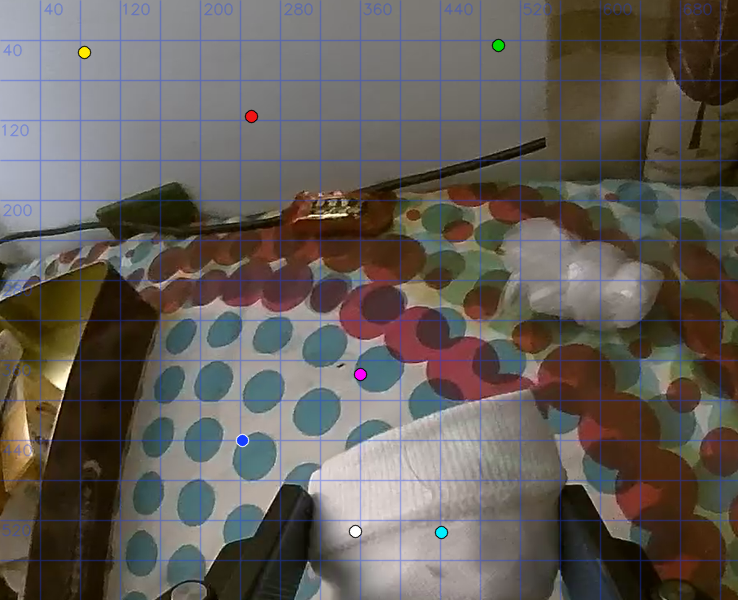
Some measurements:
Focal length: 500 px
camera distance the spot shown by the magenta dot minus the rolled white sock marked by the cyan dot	14.8 centimeters
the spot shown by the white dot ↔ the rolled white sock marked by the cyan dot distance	1.8 centimeters
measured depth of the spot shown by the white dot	9.2 centimeters
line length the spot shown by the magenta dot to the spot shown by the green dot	17.9 centimeters
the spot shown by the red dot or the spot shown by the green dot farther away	the spot shown by the red dot
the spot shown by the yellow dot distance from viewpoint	26.3 centimeters
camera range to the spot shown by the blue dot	23.1 centimeters
